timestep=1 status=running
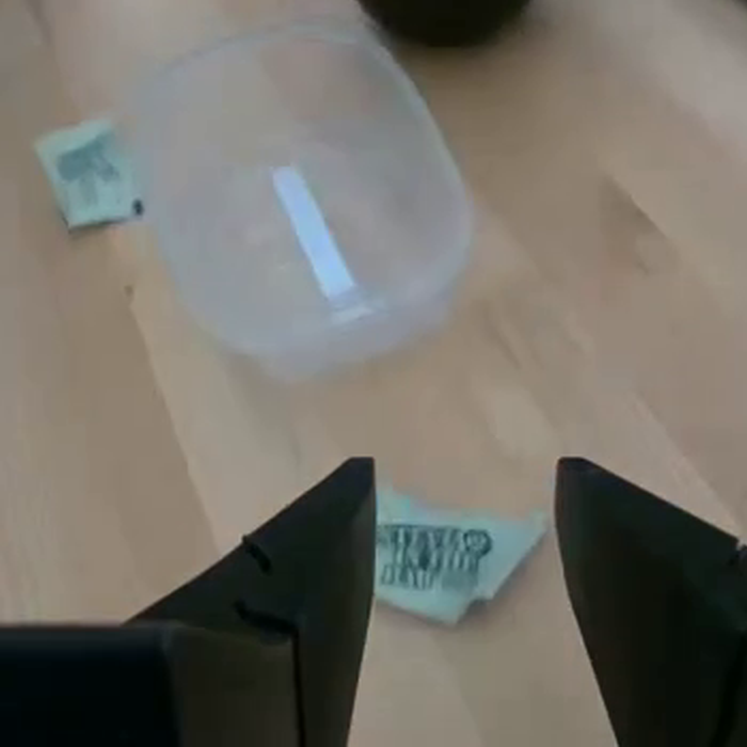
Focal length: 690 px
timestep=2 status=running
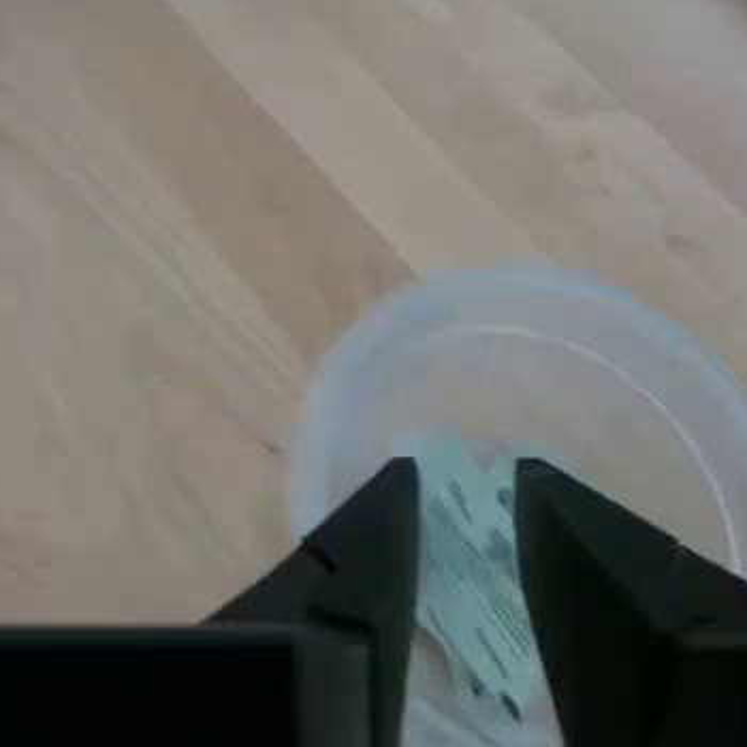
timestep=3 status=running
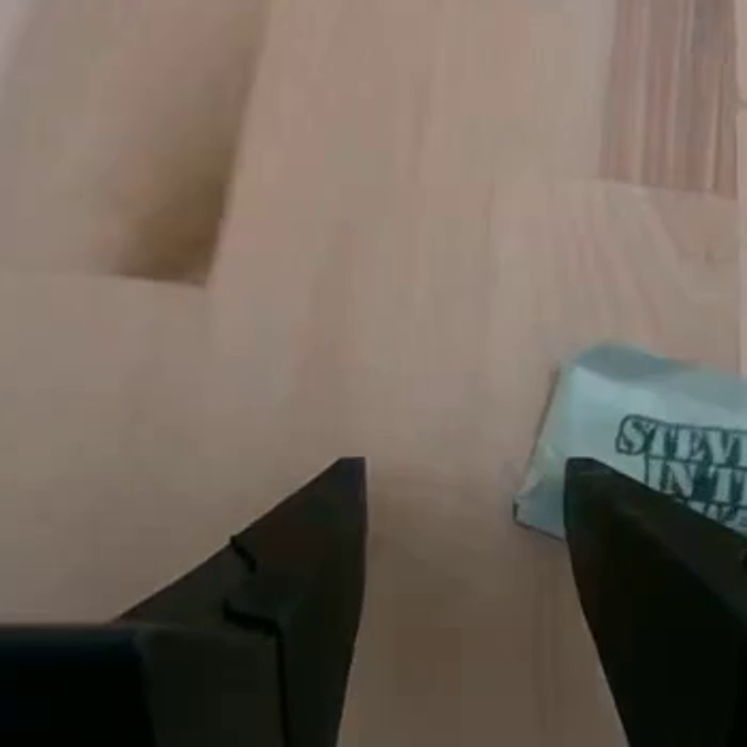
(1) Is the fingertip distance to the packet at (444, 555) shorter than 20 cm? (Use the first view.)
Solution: Yes.
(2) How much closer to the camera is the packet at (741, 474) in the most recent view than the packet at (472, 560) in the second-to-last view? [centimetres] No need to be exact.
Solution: 5 cm.
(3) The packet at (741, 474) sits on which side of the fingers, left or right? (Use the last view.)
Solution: Right.
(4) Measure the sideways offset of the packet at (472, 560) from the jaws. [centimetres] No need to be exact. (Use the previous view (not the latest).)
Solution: Right 1 cm.
